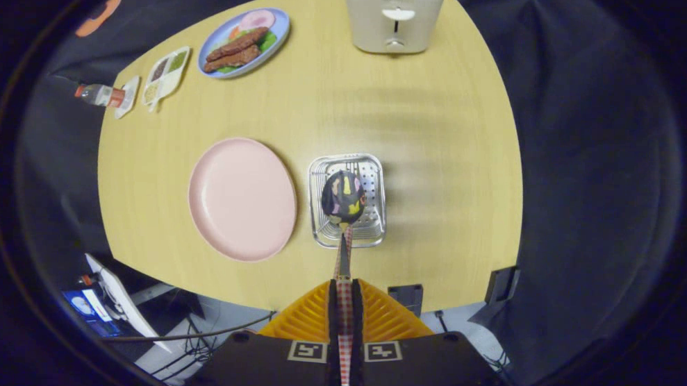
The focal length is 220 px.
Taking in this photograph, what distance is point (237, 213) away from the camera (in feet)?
1.098

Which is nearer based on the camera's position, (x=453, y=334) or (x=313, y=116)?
(x=453, y=334)

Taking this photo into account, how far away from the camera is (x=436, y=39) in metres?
0.276

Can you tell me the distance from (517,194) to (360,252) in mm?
278

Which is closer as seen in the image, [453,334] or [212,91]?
[453,334]

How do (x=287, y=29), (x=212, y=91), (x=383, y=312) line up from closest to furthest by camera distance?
(x=383, y=312)
(x=287, y=29)
(x=212, y=91)

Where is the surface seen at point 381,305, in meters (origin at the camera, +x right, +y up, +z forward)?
(0.019, -0.069, 0.104)

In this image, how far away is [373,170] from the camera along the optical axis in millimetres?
294

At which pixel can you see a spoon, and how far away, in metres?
[343,196], 0.168 metres

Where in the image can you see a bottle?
(101, 95)

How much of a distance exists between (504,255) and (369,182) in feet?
0.908

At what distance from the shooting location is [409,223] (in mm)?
310

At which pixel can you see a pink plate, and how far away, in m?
(241, 198), 0.332 m

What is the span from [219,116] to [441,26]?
454mm

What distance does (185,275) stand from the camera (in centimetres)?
37.6

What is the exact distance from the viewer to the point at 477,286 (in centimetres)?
30.3

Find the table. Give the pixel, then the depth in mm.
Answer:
(417, 137), 300 mm

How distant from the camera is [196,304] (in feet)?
4.162

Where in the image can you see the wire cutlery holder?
(369, 234)

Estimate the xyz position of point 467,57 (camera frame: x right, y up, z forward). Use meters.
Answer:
(0.213, 0.268, 0.273)

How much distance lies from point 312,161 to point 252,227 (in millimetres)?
154

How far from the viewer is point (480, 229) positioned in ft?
0.973

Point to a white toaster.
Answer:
(393,4)
